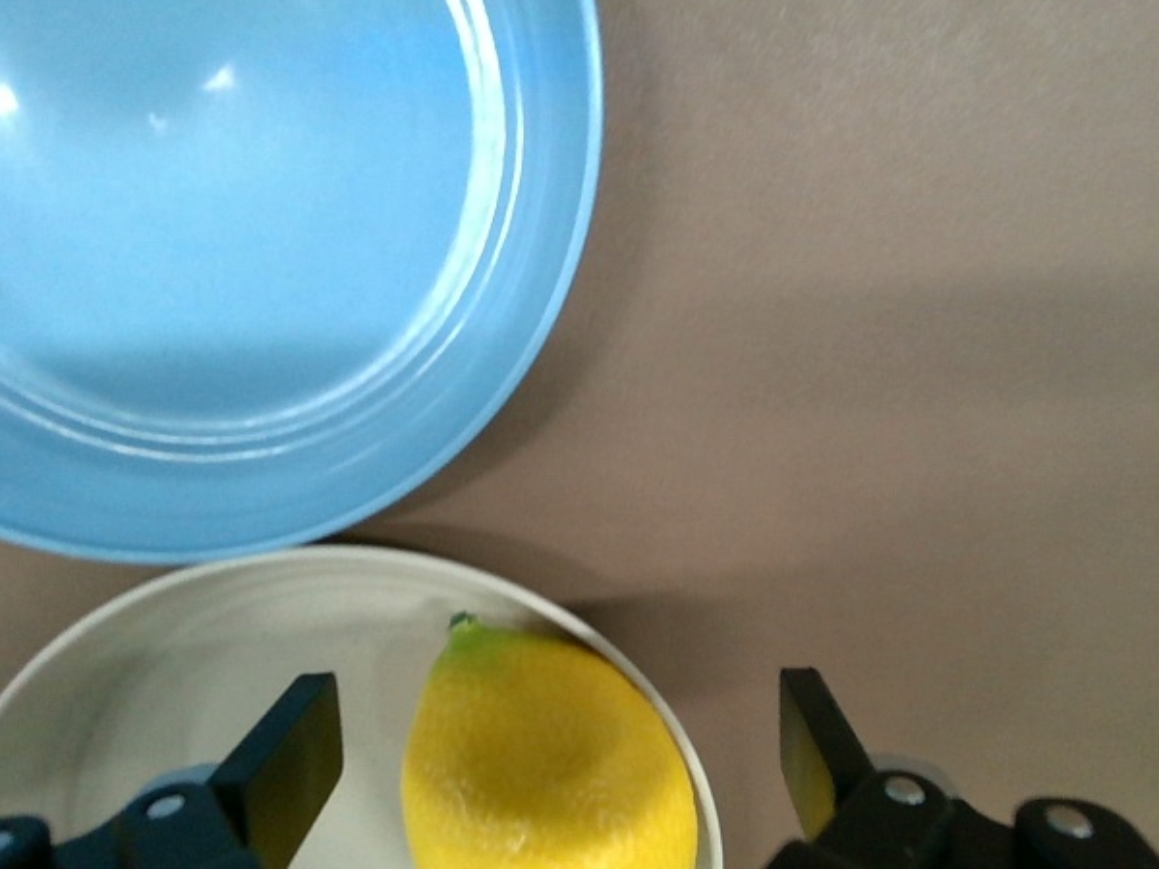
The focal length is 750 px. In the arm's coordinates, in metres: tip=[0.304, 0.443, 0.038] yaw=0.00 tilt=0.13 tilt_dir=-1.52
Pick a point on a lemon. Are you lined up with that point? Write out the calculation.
Lemon: pixel (549, 763)
Where the gripper would land: (566, 622)
Gap right in the picture ≈ -0.003 m
Gap up in the picture ≈ -0.019 m
Picture right, in the arm's axes = (cos(yaw), sin(yaw)) = (cos(0.00), sin(0.00)) = (1.000, 0.000)
Picture up, in the arm's axes = (-sin(yaw), cos(yaw)) = (0.000, 1.000)
Move = gap right · picture right + gap up · picture up = -0.003 · (1.000, 0.000) + (-0.019) · (0.000, 1.000) = (-0.003, -0.019) m
Goal = tip + move = (0.304, 0.443) + (-0.003, -0.019) = (0.301, 0.424) m
Length of the move = √((-0.003)² + (-0.019)²) = 0.019 m
Lined up (within 0.02 m)? 0.019 < 0.02, so yes
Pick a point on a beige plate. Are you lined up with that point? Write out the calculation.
Beige plate: pixel (163, 688)
Where the gripper would land: (566, 622)
Gap right in the picture ≈ -0.114 m
Gap up in the picture ≈ -0.027 m
Picture right, in the arm's axes = (cos(yaw), sin(yaw)) = (cos(0.00), sin(0.00)) = (1.000, 0.000)
Picture up, in the arm's axes = (-sin(yaw), cos(yaw)) = (0.000, 1.000)
Move = gap right · picture right + gap up · picture up = -0.114 · (1.000, 0.000) + (-0.027) · (0.000, 1.000) = (-0.114, -0.027) m
Goal = tip + move = (0.304, 0.443) + (-0.114, -0.027) = (0.190, 0.416) m
Length of the move = √((-0.114)² + (-0.027)²) = 0.117 m
Lined up (within 0.02 m)? 0.117 ≥ 0.02, so no
